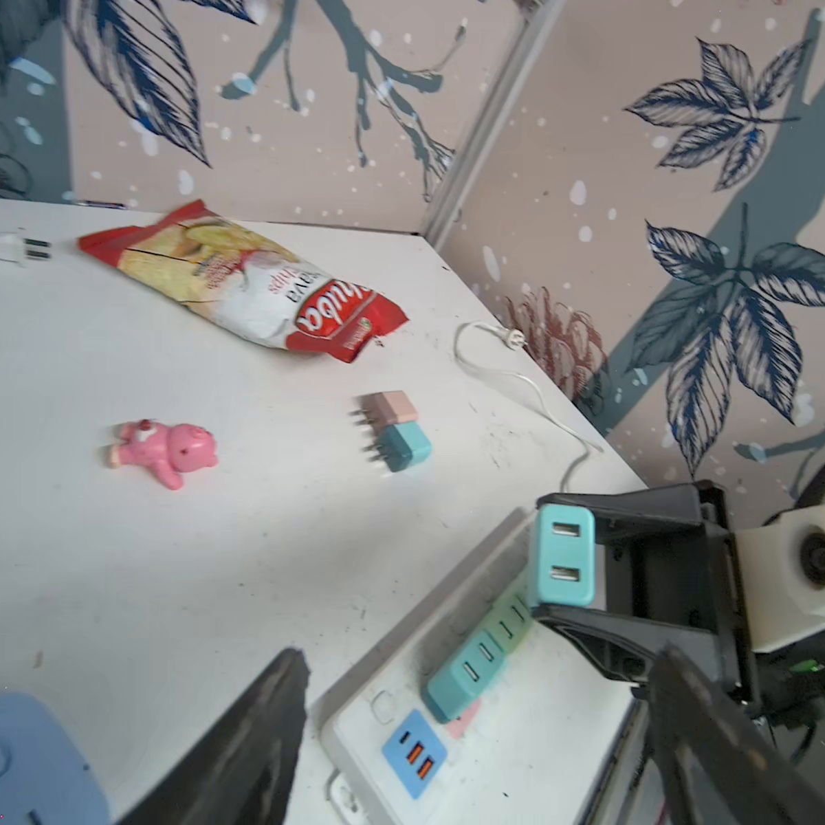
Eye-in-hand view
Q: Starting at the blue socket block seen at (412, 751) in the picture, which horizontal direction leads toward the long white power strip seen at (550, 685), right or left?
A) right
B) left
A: A
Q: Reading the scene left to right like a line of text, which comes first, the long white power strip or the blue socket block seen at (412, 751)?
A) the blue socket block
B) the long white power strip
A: A
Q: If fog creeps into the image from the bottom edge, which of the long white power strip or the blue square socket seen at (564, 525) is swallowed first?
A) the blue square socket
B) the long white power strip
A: B
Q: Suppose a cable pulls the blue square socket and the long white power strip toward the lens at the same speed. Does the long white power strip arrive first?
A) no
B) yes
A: A
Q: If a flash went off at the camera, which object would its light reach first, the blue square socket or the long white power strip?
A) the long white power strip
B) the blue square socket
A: B
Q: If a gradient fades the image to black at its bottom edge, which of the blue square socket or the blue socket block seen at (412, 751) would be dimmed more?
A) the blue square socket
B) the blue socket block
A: B
